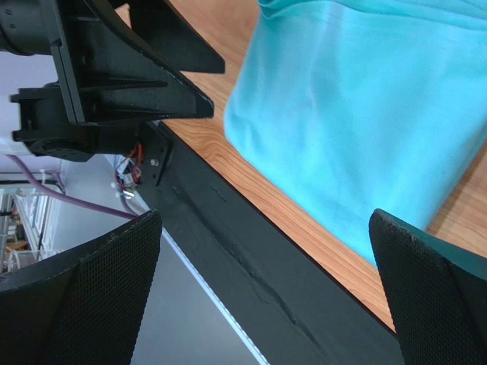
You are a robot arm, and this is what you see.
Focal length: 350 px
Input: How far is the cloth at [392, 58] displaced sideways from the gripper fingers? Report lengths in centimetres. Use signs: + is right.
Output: 9.0
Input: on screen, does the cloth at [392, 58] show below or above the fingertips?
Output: above
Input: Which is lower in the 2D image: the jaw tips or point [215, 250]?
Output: point [215, 250]
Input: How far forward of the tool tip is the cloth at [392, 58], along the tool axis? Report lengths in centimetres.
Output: 14.2
